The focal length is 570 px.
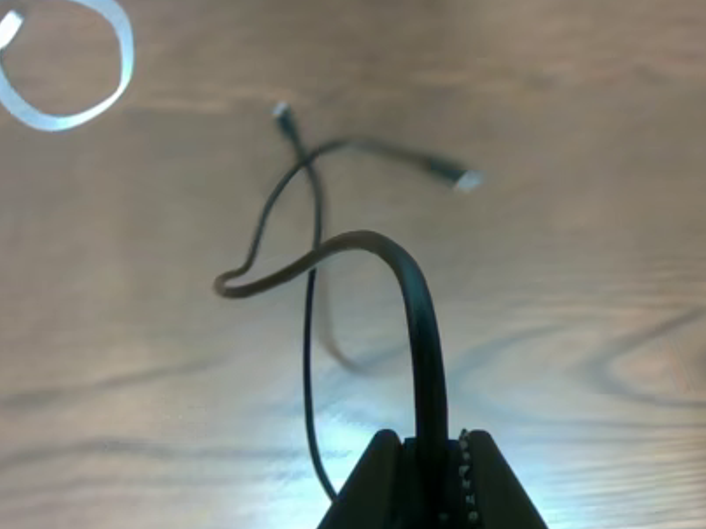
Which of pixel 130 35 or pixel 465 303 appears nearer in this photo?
pixel 465 303

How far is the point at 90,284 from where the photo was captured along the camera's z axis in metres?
0.436

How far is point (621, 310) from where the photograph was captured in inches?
15.99

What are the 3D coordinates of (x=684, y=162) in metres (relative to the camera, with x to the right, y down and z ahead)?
(0.256, -0.080, 0.408)

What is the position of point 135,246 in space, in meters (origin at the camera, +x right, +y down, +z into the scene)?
(-0.153, -0.013, 0.435)

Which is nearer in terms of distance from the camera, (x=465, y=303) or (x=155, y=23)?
(x=465, y=303)

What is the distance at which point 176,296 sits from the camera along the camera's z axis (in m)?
0.431

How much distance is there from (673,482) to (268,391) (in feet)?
1.014

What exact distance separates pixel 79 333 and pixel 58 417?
6.0 centimetres

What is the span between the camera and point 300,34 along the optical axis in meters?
0.434

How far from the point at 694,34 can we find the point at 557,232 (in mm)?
195

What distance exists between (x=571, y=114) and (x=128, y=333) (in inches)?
14.34

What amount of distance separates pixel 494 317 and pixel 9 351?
1.136 feet

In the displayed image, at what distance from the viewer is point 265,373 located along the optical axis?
1.390 ft

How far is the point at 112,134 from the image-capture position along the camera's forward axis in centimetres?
44.0

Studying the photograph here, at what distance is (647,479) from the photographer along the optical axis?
39.9 cm

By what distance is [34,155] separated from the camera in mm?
443

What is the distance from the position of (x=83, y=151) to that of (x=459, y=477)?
427 mm

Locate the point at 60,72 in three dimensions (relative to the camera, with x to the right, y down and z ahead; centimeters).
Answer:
(-21.0, -14.0, 44.5)

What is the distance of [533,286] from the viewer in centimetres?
41.2
